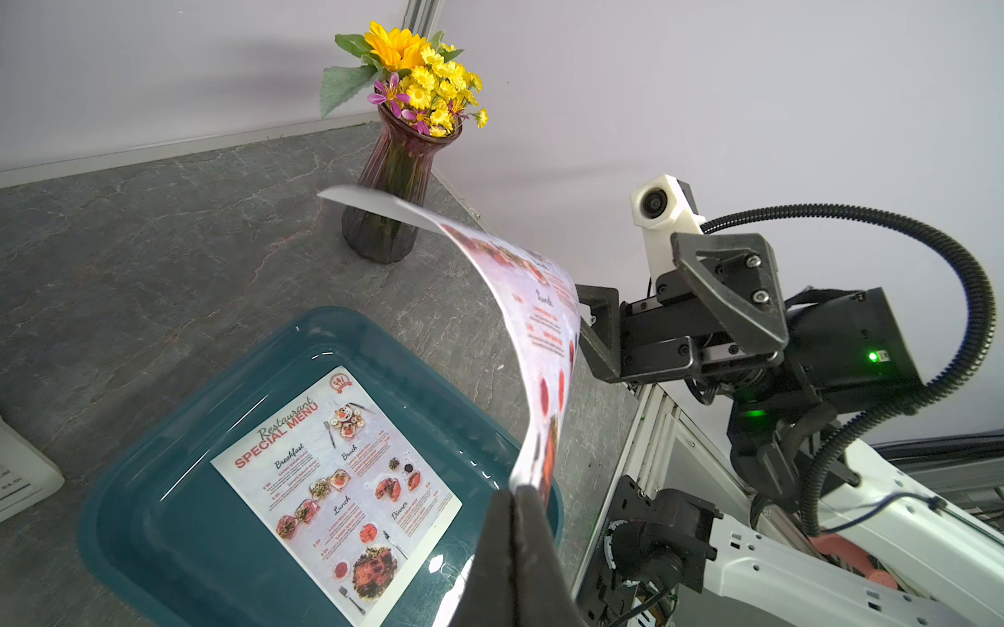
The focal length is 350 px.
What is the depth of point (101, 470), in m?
0.289
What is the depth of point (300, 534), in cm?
32.7
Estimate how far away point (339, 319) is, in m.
0.389
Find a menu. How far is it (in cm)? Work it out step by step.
Position in the image: (346, 495)
Edges: (276, 412), (415, 574)
Size in pixels = sqrt((415 - 276)^2 + (574 - 412)^2) = 213 px
Real size ≈ 21.0 cm
Depth = focal length * real size / size in pixels = 350 * 21.0 / 213 = 34.5 cm
